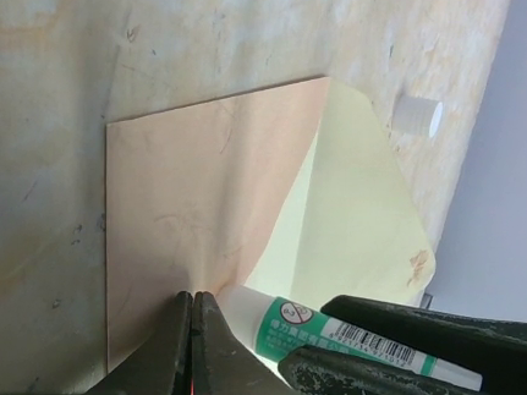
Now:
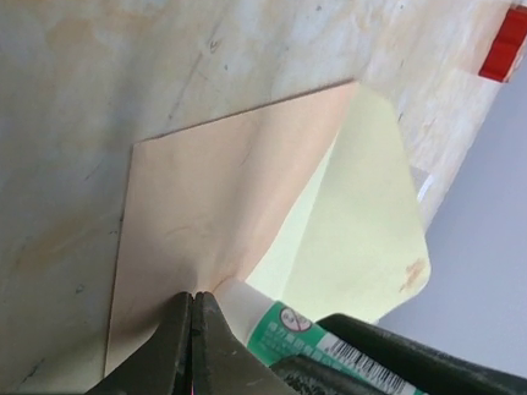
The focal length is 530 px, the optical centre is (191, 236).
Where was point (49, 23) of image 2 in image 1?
out of view
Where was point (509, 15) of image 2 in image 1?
out of view
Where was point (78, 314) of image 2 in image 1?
[63, 328]
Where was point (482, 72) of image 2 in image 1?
out of view
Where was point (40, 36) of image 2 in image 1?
out of view
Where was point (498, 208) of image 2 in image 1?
out of view
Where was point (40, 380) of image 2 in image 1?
out of view
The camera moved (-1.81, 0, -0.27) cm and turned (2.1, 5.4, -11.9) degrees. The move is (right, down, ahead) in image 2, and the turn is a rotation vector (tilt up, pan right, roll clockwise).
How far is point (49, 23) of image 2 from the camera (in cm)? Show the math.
Match in image 1: out of view, so can't triangulate
Depth: about 7.3 cm
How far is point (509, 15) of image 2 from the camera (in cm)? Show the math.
Match in image 1: out of view, so can't triangulate
Depth: about 37.4 cm
